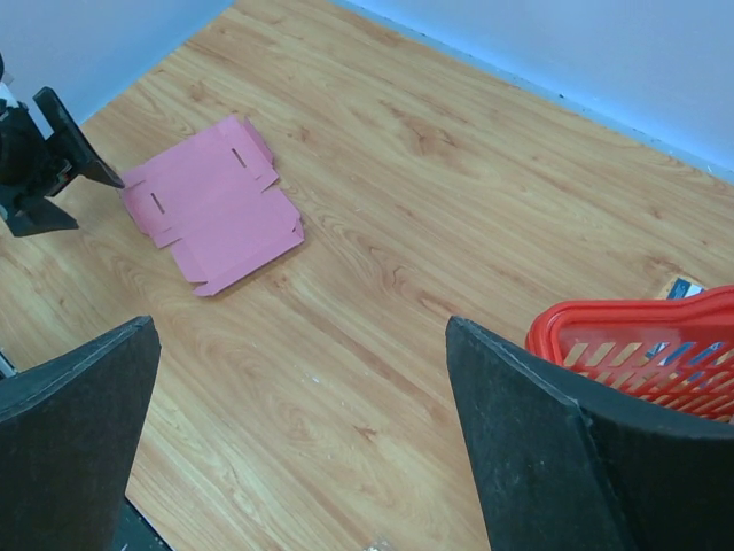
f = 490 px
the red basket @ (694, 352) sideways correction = 25.8 centimetres to the right
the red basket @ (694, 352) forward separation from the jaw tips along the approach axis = 8.0 centimetres
